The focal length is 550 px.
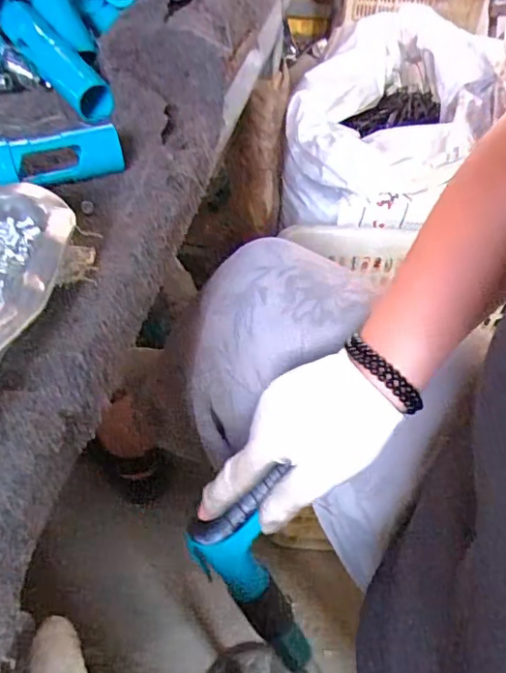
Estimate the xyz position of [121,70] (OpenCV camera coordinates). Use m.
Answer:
(-0.095, -0.193, 0.407)

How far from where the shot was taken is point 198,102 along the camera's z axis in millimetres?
412

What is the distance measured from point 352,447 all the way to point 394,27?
2.835 ft

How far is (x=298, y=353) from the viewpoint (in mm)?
442

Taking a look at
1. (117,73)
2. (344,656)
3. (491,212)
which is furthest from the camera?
(344,656)

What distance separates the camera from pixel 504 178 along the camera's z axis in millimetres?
347

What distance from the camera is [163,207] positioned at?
13.32 inches

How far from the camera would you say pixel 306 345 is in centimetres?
43.6

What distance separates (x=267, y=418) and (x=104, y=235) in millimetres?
151

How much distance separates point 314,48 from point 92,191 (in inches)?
83.33

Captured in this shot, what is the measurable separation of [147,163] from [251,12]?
0.974ft

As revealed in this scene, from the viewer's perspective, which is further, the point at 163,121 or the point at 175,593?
the point at 175,593

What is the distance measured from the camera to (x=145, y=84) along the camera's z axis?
407 millimetres

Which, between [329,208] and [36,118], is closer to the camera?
[36,118]

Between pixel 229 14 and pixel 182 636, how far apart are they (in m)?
0.70

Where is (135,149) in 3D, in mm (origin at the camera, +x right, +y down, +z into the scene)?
(-76, -122, 364)

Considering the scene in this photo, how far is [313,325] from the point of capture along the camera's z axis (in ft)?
1.43

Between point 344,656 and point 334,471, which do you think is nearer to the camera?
point 334,471

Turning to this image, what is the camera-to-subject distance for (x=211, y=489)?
1.202 ft

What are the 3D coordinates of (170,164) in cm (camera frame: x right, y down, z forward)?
(-5.3, -11.0, 35.9)

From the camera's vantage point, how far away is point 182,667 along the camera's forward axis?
671 mm

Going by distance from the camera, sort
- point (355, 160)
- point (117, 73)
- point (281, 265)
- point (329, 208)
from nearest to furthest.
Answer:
1. point (117, 73)
2. point (281, 265)
3. point (355, 160)
4. point (329, 208)

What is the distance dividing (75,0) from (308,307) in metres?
0.32
